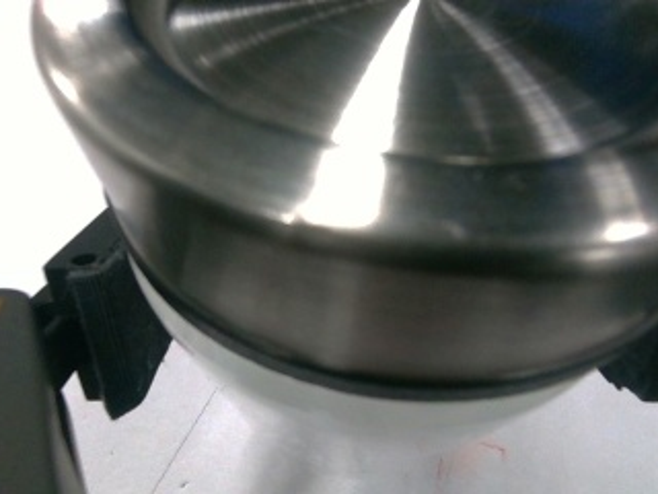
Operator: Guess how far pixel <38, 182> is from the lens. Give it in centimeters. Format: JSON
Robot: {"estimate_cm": 22.9}
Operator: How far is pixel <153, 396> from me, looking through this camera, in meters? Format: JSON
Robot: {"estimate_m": 0.175}
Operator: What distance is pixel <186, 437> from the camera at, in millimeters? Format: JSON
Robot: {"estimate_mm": 167}
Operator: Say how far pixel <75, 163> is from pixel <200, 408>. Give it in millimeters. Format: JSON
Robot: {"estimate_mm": 148}
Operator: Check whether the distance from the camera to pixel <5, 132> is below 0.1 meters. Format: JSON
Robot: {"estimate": false}
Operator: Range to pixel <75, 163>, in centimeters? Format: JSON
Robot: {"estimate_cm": 23.5}
